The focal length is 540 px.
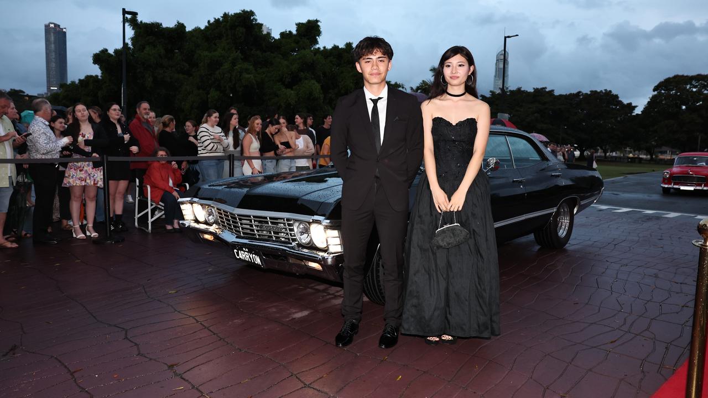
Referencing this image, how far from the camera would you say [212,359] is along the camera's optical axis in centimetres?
343

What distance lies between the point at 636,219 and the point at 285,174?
780 centimetres

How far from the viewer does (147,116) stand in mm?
8531

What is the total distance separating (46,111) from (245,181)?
3.55m

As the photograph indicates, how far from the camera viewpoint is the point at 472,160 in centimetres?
343

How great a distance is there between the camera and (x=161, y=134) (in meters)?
8.47

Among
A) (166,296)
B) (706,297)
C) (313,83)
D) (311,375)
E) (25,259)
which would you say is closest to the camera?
(706,297)

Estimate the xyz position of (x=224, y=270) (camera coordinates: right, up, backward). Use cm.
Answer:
(-135, -75, -564)

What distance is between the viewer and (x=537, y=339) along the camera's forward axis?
383 centimetres

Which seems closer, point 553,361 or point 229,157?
point 553,361

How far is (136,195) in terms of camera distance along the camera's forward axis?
8.02m

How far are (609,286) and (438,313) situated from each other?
2.55 meters

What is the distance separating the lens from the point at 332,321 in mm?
4141

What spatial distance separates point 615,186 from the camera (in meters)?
19.5

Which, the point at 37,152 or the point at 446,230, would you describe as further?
the point at 37,152

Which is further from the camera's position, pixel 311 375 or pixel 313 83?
pixel 313 83

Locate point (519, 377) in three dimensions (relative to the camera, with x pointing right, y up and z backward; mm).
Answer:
(984, -1063, -3219)

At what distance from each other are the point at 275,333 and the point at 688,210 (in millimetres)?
11820

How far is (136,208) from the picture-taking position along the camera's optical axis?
8086 millimetres

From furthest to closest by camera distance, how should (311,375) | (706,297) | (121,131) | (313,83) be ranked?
(313,83), (121,131), (311,375), (706,297)

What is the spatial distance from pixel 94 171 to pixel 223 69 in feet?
71.4

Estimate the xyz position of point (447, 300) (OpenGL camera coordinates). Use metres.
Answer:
(0.62, -0.68, -3.59)

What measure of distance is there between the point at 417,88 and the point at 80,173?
47.7 metres
